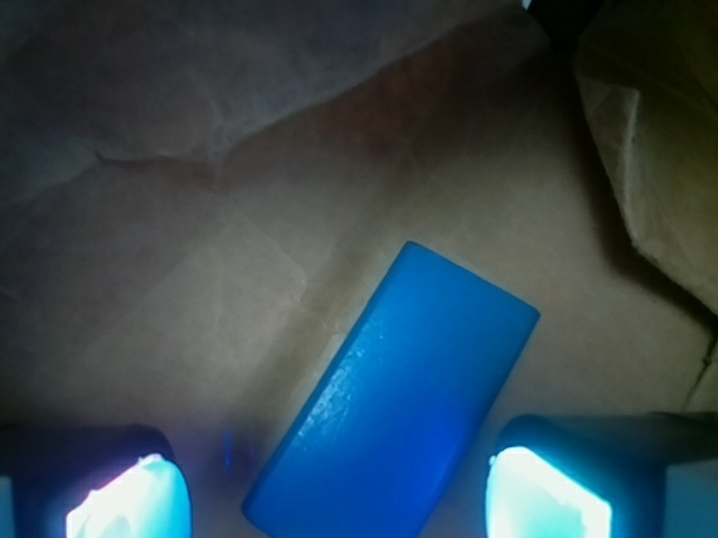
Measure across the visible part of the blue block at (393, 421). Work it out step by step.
Actual size ≈ 2.9 cm
Edges: (322, 378), (458, 460)
Size in the image = √((458 - 322)² + (460 - 378)²) = 159 px
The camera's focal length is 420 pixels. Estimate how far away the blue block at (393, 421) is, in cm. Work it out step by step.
Distance from the camera = focal length · actual size / size in the image = 420 · 2.9 / 159 = 7.7 cm
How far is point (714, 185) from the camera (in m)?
0.09
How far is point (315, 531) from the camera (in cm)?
7.3
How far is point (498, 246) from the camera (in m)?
0.10
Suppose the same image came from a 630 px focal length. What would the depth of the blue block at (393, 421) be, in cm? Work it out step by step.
Distance from the camera = focal length · actual size / size in the image = 630 · 2.9 / 159 = 11.5 cm
